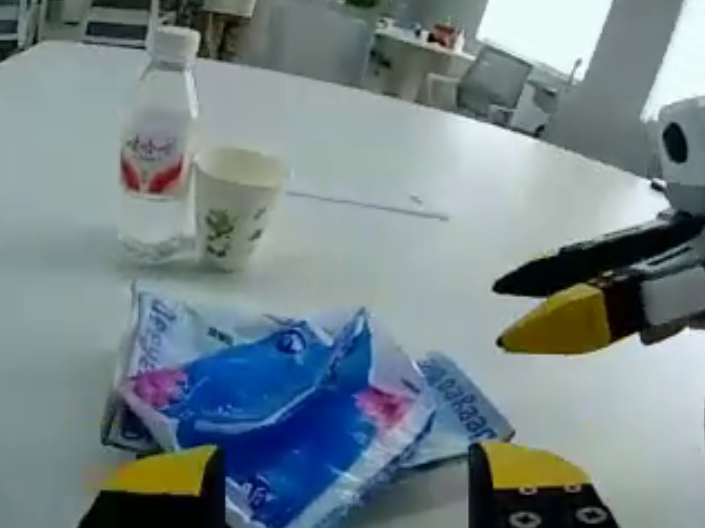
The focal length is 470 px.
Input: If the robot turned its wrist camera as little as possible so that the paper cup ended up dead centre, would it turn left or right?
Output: left
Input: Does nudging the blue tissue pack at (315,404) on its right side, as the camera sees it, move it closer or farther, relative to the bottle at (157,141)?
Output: closer
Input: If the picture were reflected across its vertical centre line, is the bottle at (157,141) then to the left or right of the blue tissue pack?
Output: right
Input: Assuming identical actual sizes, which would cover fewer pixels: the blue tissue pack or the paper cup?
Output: the paper cup
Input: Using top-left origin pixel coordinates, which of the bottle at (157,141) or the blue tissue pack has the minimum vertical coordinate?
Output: the bottle
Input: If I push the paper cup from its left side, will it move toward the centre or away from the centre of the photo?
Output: toward the centre
